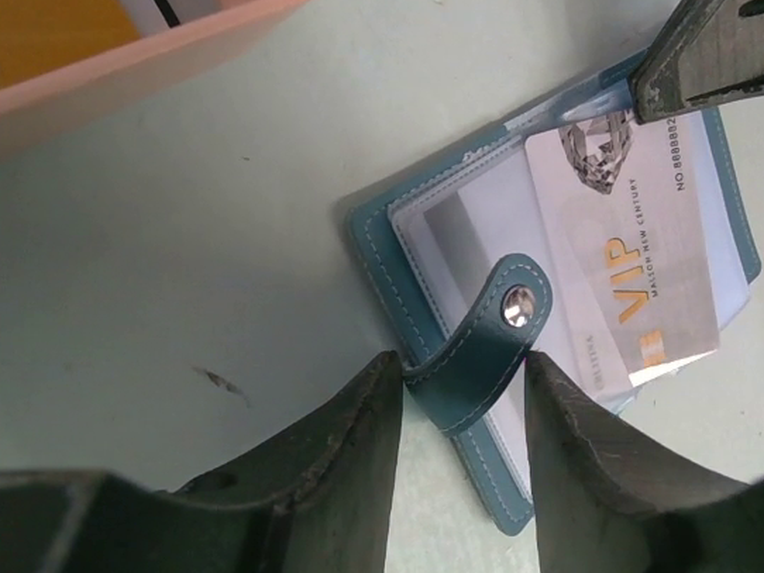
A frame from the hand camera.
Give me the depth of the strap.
0.141 meters
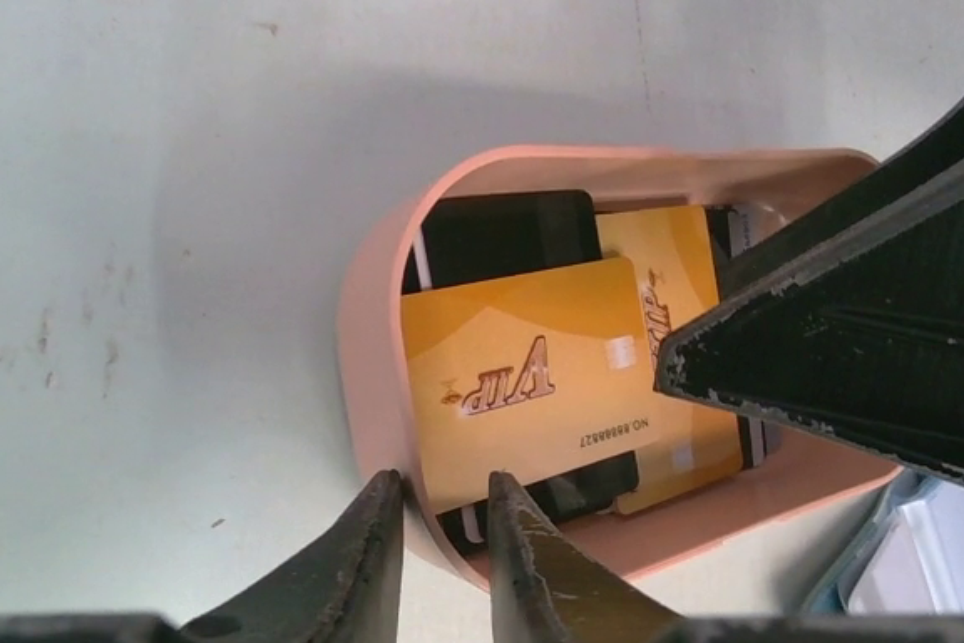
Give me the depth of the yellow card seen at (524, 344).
0.184 meters
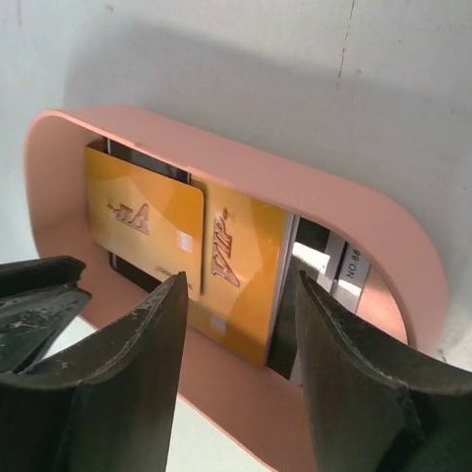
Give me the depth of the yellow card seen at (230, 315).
0.184 meters
